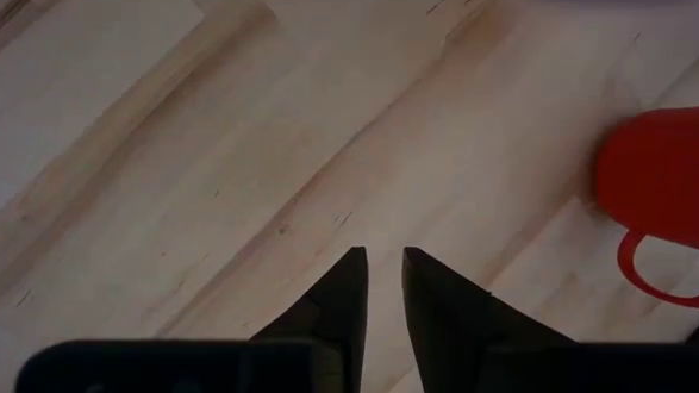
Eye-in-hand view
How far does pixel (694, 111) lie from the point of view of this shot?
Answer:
22.2 cm.
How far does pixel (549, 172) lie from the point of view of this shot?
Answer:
25.7 cm.
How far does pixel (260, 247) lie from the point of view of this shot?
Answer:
21.3 cm.
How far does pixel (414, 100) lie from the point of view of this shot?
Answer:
22.2 cm.
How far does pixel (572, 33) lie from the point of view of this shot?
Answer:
24.2 cm.
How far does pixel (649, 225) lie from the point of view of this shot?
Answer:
23.3 cm.
